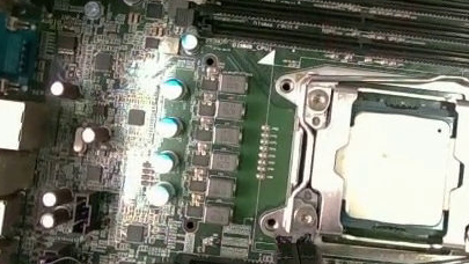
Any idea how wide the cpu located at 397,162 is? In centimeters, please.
I'd estimate 4.9 centimeters.
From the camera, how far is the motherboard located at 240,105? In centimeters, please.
It's 18.2 centimeters away.
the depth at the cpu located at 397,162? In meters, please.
0.182 meters from the camera.
